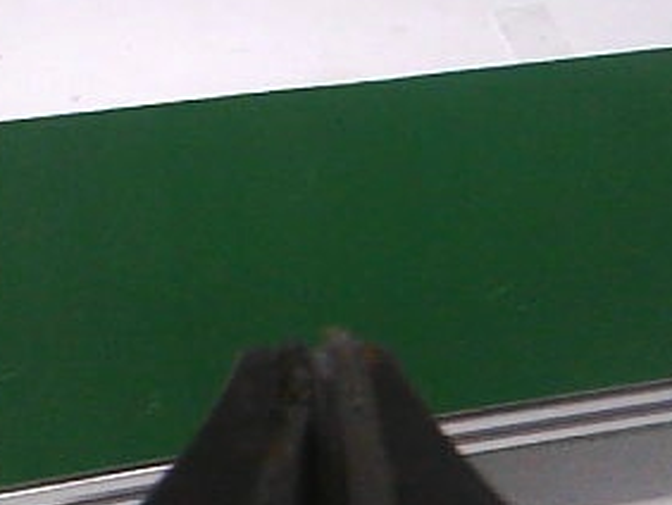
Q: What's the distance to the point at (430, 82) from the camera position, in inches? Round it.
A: 18 in
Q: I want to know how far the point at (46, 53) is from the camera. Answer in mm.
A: 550 mm
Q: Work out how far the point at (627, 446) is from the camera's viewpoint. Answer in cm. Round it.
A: 43 cm
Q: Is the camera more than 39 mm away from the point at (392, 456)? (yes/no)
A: yes
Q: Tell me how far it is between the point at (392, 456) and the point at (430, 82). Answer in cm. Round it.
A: 37 cm
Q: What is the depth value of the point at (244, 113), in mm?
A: 431 mm
